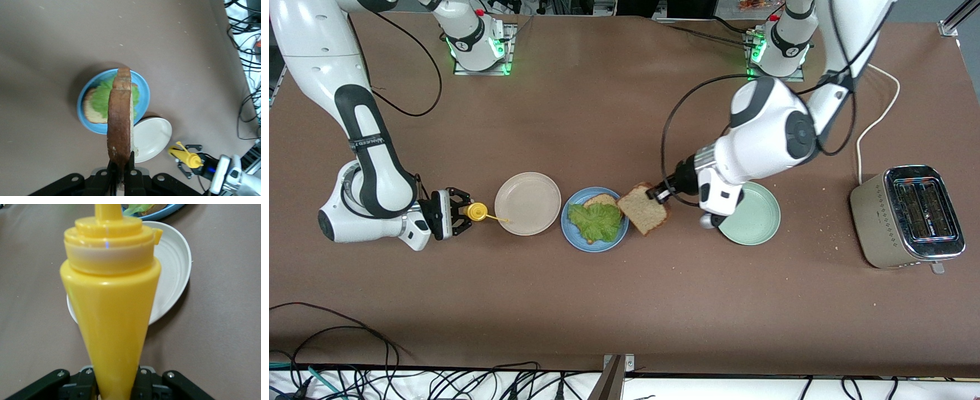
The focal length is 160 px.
The camera sees the held slice at pixel (x=119, y=126) at a depth of 13 cm.
The camera sees the point at (x=44, y=72) at a depth of 36 cm.
The camera sees the point at (x=256, y=30) at a depth of 54 cm.
The camera sees the point at (x=211, y=121) at a depth of 73 cm.
The camera sees the point at (x=107, y=192) at a depth of 10 cm.
